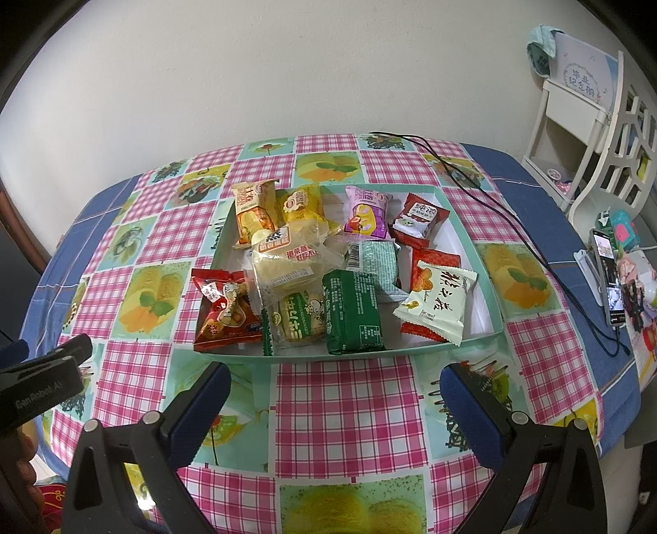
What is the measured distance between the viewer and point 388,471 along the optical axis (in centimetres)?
15.8

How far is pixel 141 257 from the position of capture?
31.0 cm

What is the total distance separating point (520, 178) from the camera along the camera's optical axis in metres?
0.42

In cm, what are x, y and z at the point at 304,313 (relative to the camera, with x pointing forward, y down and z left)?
(22.4, 2.1, 2.5)

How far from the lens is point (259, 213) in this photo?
28.0 centimetres

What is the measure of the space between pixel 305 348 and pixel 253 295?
0.221 ft

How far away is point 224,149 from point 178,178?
125mm

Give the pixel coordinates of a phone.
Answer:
(608, 271)

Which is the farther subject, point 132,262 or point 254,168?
point 254,168

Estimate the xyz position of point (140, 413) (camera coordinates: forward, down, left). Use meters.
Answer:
(0.179, 0.128, 0.197)

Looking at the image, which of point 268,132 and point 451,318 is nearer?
point 451,318

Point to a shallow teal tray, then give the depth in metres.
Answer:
(472, 251), 0.258 metres

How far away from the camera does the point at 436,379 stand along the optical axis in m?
0.20

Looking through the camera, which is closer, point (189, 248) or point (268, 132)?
point (189, 248)

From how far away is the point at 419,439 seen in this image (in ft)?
0.57

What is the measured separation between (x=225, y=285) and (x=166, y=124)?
1.783ft

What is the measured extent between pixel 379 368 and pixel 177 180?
1.693 ft

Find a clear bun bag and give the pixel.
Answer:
(288,263)

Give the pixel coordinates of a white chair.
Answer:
(596,123)

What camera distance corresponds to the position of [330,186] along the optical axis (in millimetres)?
327

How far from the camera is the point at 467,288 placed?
227 mm

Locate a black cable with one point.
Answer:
[485, 193]
